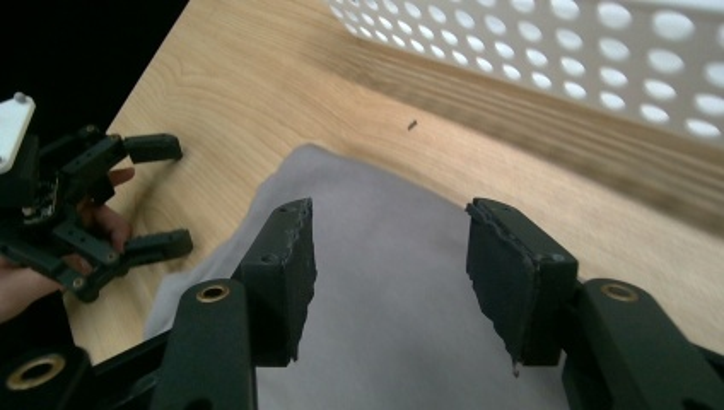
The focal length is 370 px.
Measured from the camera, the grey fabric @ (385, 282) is 15.7 centimetres away.
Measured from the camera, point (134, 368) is 6.2 centimetres away.
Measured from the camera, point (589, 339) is 6.2 centimetres away.
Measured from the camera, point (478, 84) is 18.9 centimetres away.
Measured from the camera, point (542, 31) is 12.7 centimetres away.
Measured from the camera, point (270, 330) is 7.5 centimetres away.
